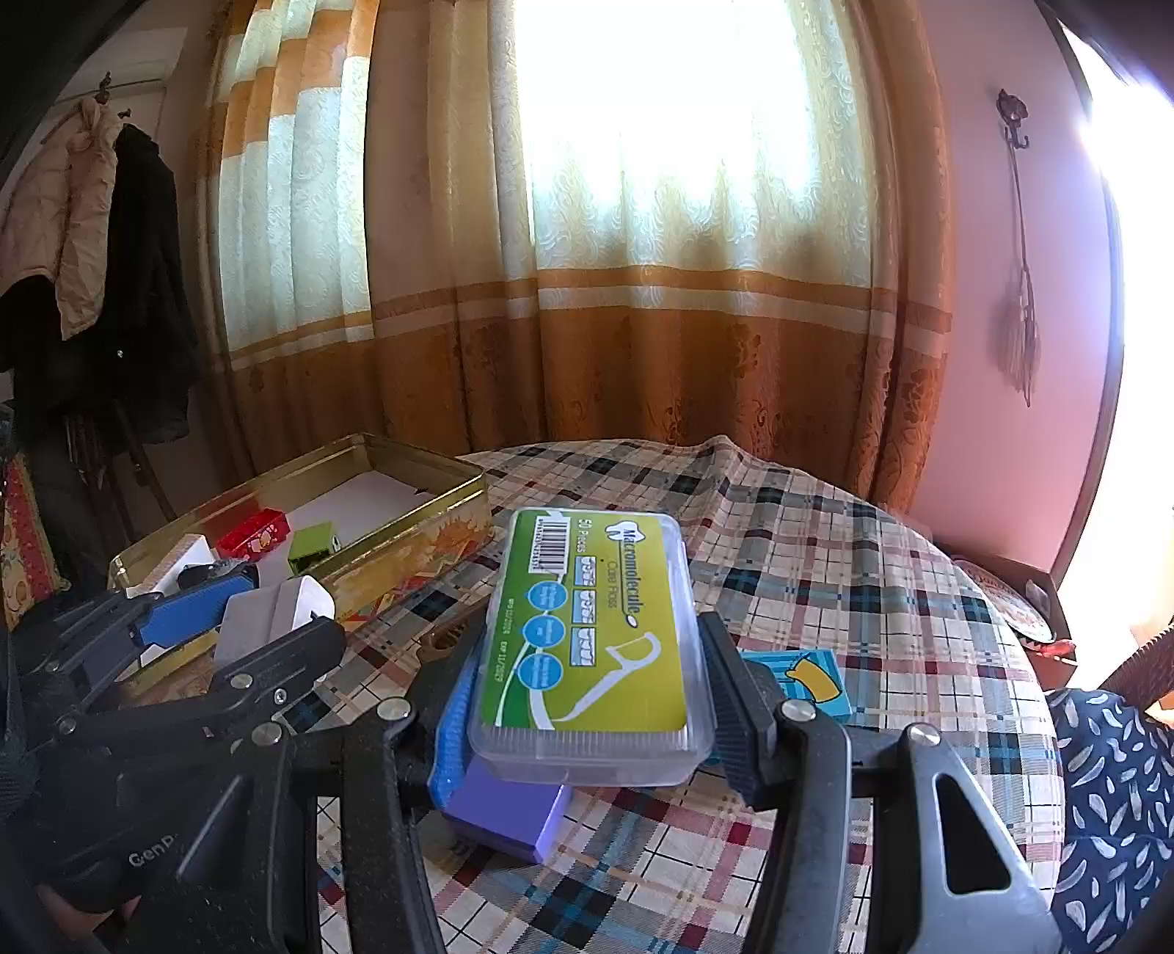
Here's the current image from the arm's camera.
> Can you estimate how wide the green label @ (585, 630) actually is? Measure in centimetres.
4.2 centimetres
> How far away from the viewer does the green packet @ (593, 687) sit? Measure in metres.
0.089 metres
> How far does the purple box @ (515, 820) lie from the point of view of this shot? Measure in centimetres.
12.9 centimetres
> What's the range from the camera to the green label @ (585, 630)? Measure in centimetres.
10.1 centimetres
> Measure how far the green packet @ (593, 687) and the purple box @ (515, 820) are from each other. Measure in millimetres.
86 millimetres
